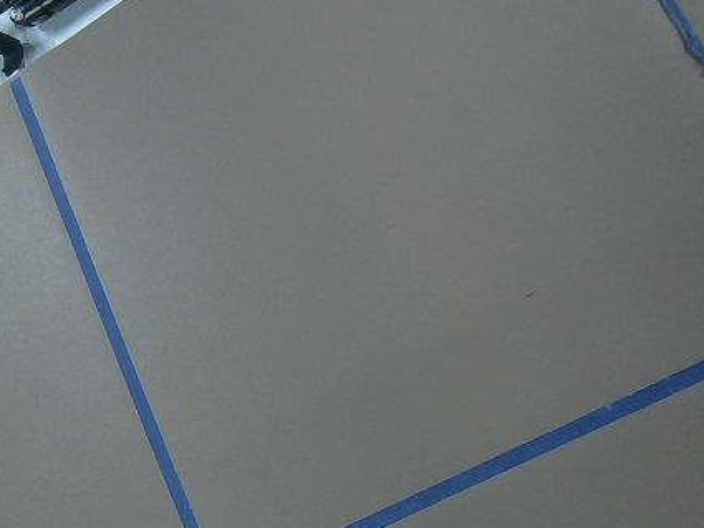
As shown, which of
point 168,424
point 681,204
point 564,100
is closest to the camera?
point 681,204

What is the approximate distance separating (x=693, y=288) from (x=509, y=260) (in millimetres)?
102

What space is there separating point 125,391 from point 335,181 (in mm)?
201

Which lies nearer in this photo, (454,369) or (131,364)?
(454,369)

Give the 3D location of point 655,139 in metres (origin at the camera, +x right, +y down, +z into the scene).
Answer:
(0.171, -0.070, 0.438)

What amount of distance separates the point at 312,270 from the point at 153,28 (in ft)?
0.696

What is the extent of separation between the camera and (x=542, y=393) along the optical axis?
436 millimetres

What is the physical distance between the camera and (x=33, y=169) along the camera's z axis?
0.568 metres

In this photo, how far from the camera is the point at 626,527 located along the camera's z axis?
0.412 metres

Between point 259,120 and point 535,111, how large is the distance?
0.586ft

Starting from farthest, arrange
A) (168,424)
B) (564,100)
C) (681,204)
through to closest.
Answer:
(168,424), (564,100), (681,204)

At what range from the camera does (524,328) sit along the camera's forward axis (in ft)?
1.459

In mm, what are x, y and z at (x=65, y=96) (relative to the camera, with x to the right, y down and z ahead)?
(-206, -120, 569)

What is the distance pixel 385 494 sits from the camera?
455 millimetres

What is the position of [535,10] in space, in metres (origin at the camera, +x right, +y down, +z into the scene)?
(0.110, -0.151, 0.470)

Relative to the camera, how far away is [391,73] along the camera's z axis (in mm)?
493

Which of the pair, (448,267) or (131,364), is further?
(131,364)

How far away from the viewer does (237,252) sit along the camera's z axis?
0.509 meters

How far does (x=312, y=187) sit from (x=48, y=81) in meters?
0.225

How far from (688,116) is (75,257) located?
40.6 centimetres

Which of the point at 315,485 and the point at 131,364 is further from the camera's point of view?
the point at 131,364

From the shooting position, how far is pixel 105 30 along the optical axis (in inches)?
22.27

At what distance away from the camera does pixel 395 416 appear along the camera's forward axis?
18.13 inches
